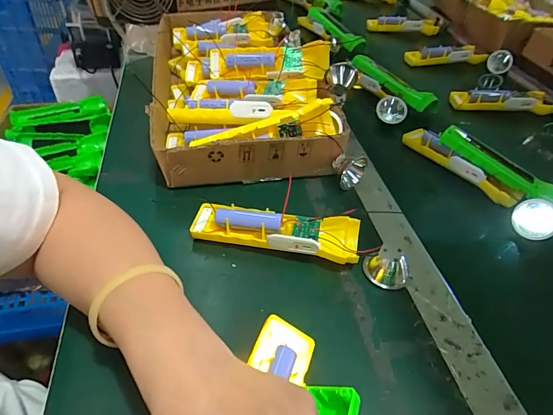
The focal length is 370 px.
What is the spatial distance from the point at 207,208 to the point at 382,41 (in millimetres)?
721

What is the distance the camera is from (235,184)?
0.440m

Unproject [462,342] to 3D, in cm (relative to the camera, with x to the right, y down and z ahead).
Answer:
(15.6, 11.3, 31.2)

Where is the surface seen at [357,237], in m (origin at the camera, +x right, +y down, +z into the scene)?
(0.081, 0.029, 0.369)

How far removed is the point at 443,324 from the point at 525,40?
0.716 m

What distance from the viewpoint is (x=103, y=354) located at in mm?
289

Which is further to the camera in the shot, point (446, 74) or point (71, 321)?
point (446, 74)

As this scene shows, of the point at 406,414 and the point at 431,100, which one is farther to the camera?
the point at 431,100

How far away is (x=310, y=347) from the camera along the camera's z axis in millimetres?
290

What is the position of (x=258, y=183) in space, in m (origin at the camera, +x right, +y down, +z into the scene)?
(-0.021, -0.029, 0.443)

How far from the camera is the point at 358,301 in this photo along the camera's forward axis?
0.336m

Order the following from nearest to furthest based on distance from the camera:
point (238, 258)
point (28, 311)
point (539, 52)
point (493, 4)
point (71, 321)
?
point (71, 321) → point (238, 258) → point (28, 311) → point (539, 52) → point (493, 4)

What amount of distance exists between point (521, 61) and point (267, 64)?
56.1 cm

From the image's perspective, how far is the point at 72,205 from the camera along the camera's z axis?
28.1 centimetres

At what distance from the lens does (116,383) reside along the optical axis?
0.277 metres

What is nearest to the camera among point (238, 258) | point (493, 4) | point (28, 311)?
point (238, 258)

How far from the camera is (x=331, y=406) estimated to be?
262 millimetres

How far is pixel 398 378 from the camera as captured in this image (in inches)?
11.35

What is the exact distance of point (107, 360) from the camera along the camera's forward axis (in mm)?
287

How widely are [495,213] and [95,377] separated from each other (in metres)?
0.461

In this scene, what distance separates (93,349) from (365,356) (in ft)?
0.704

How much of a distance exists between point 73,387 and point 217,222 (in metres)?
0.175

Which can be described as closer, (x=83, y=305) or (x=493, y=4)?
(x=83, y=305)
